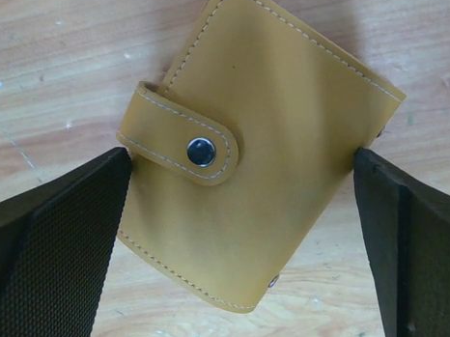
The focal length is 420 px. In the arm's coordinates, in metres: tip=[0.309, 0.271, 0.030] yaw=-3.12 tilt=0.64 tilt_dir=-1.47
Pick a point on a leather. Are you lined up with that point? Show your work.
Leather: at (264, 90)
Spot straight below the gripper: (242, 161)
Error right in the image ≈ 0.009 m
Error up in the image ≈ 0.028 m
Image right, in the arm's axes = (cos(yaw), sin(yaw)) = (cos(-3.12), sin(-3.12)) = (-1.000, -0.022)
Image up, in the arm's axes = (-sin(yaw), cos(yaw)) = (0.022, -1.000)
Move = error right × image right + error up × image up = 0.009 × (-1.000, -0.022) + 0.028 × (0.022, -1.000) = (-0.008, -0.028) m
Target = tip + move = (0.309, 0.271) + (-0.008, -0.028) = (0.301, 0.243) m
Distance to move = √((-0.008)² + (-0.028)²) = 0.029 m
Lined up (within 0.02 m)? 0.029 ≥ 0.02, so no
